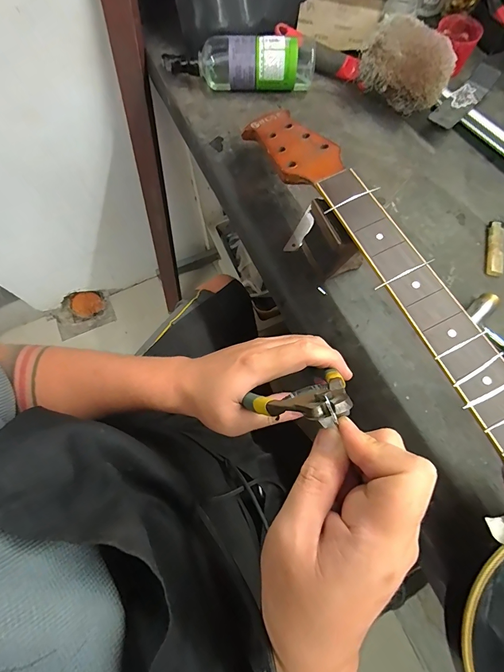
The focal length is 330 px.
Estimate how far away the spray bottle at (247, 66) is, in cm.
51.1
